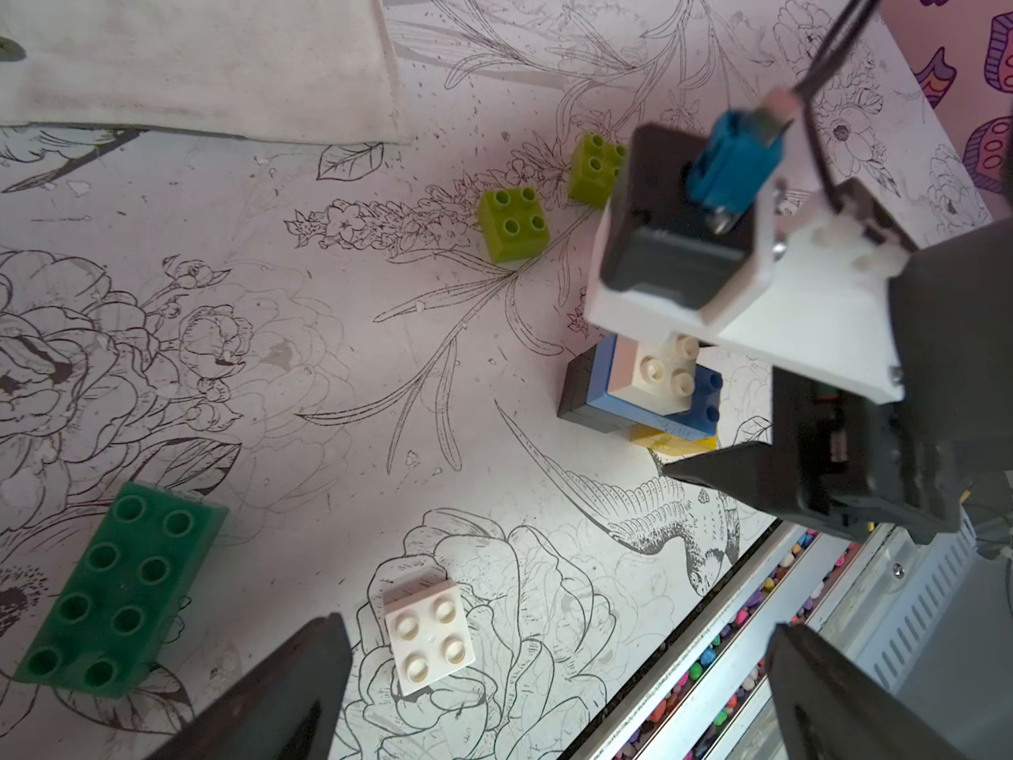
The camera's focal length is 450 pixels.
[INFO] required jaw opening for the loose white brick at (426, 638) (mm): 31
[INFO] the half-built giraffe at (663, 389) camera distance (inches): 8
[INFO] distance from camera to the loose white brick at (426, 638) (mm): 191
